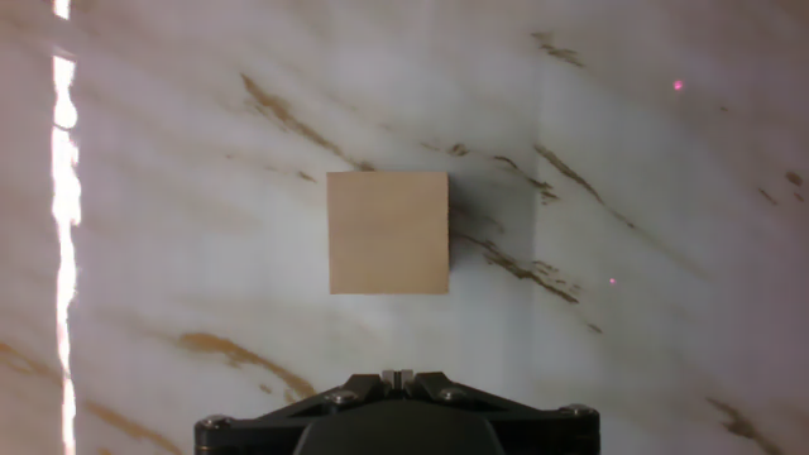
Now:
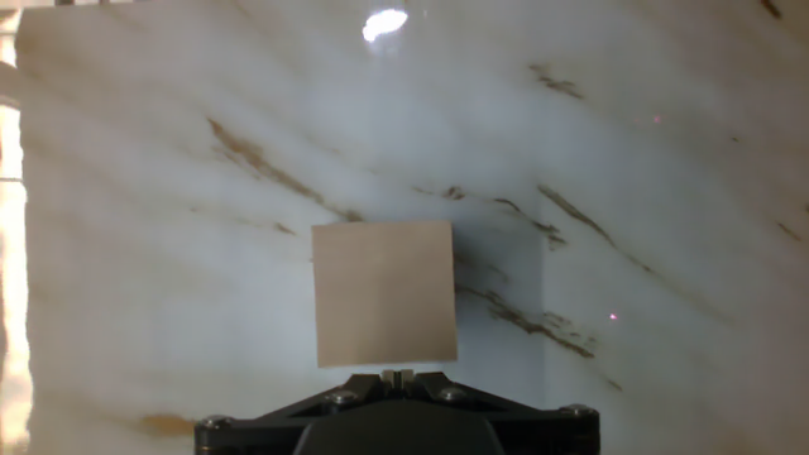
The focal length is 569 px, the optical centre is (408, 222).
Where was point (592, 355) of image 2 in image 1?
[576, 301]
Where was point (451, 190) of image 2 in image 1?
[456, 147]
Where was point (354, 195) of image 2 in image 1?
[368, 148]
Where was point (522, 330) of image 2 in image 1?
[513, 275]
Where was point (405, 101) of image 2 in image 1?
[417, 64]
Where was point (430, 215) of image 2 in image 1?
[435, 169]
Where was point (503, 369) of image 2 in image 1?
[495, 309]
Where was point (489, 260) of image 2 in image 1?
[487, 212]
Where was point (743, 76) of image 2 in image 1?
[735, 49]
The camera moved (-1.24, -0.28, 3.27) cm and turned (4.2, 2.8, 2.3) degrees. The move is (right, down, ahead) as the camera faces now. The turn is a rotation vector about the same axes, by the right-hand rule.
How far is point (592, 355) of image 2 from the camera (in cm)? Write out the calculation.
Match in image 1: (576, 301)
Lens distortion: small
Corrected for the turn = (576, 301) rotated by (-4.2, -2.8, -2.3) degrees = (552, 336)
Parallax in x = 552 - 592 = -40 px
Pixels from centre = 552 - 408 = 144 px
Depth = (focal length * move right - pixels from centre * move ahead) / parallax = (569 * (-1.24) - 144 * 3.27) / (-40) = (-705.56 - 470.88) / (-40) = -1176.44 / (-40) = 29.4 cm
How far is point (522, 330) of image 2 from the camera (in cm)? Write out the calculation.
Match in image 1: (513, 275)
Lens distortion: small
Corrected for the turn = (513, 275) rotated by (-4.2, -2.8, -2.3) degrees = (488, 313)
Parallax in x = 488 - 522 = -34 px
Pixels from centre = 488 - 408 = 80 px
Depth = (focal length * move right - pixels from centre * move ahead) / parallax = (569 * (-1.24) - 80 * 3.27) / (-34) = (-705.56 - 261.6) / (-34) = -967.16 / (-34) = 28.4 cm
